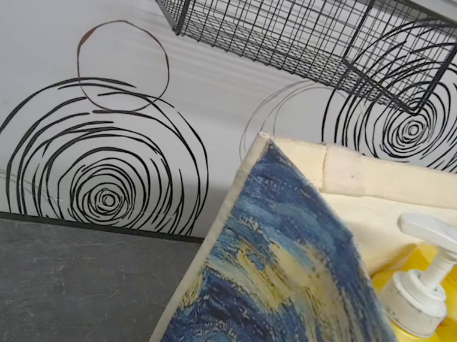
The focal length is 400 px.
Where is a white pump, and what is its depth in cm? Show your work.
Location: (414, 297)
Edge pixels: (405, 330), (450, 224)
Size in pixels = √((450 − 405)² + (330 − 224)²) = 115 px
Actual size ≈ 6.6 cm
Distance = focal length × actual size ÷ size in pixels = 400 × 6.6 ÷ 115 = 23.0 cm
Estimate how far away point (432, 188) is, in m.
0.327
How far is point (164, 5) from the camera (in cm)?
47.7
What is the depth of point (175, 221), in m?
0.649
